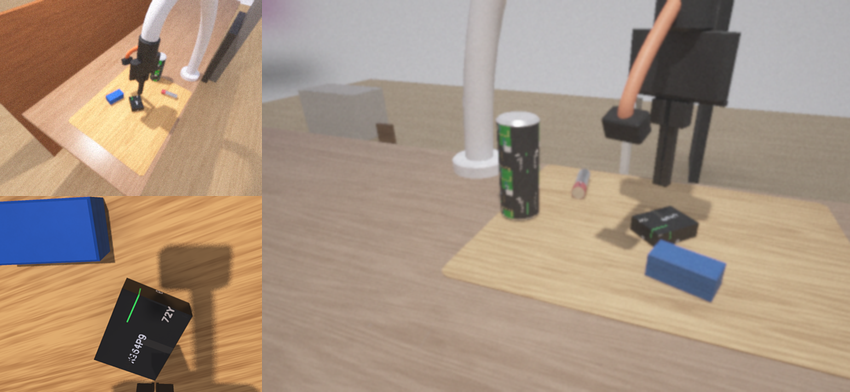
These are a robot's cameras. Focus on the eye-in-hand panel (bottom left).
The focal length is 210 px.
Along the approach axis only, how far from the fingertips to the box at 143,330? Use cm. 4.3
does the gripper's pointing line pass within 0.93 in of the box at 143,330 Yes.
